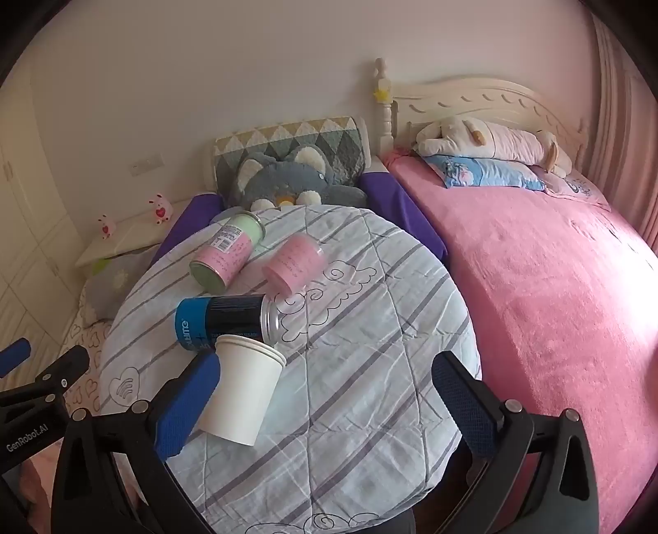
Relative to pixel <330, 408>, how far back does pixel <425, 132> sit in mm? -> 745 millimeters
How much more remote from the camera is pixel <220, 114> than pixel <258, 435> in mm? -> 774 millimeters
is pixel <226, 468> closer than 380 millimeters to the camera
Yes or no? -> Yes
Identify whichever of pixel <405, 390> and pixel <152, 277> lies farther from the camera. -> Pixel <152, 277>
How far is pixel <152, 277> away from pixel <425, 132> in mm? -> 1201 millimeters
